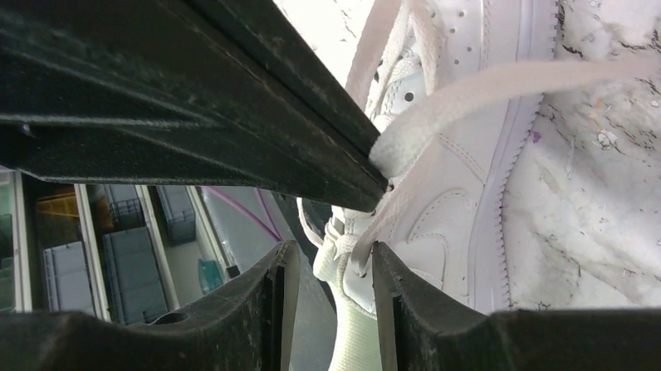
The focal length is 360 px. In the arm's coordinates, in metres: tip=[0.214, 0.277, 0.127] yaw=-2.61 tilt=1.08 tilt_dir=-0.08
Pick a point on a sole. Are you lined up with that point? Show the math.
Sole: pixel (535, 45)
Where the gripper would land if lowered straight down: (492, 199)
Error right in the picture ≈ 0.017 m
Error up in the picture ≈ 0.079 m
Picture right, in the arm's axes = (cos(yaw), sin(yaw)) = (cos(-2.61), sin(-2.61)) = (-0.862, -0.507)
Picture up, in the arm's axes = (-sin(yaw), cos(yaw)) = (0.507, -0.862)
Move = error right · picture right + error up · picture up = 0.017 · (-0.862, -0.507) + 0.079 · (0.507, -0.862) = (0.025, -0.077) m
Target = tip + move = (0.214, 0.277) + (0.025, -0.077) = (0.239, 0.200) m
Length of the move = √(0.025² + (-0.077)²) = 0.081 m
Lined up (within 0.02 m)? 0.081 ≥ 0.02, so no
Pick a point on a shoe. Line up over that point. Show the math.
Shoe: pixel (449, 100)
Where the gripper would land if lowered straight down: (492, 199)
Error right in the picture ≈ 0.067 m (measured parallel to the ground, though from here the point appears left of the landing spot)
Error up in the picture ≈ 0.063 m
Picture right, in the arm's axes = (cos(yaw), sin(yaw)) = (cos(-2.61), sin(-2.61)) = (-0.862, -0.507)
Picture up, in the arm's axes = (-sin(yaw), cos(yaw)) = (0.507, -0.862)
Move = error right · picture right + error up · picture up = 0.067 · (-0.862, -0.507) + 0.063 · (0.507, -0.862) = (-0.026, -0.088) m
Target = tip + move = (0.214, 0.277) + (-0.026, -0.088) = (0.188, 0.189) m
Length of the move = √((-0.026)² + (-0.088)²) = 0.092 m
Lined up before moving (within 0.02 m)? 0.092 ≥ 0.02, so no
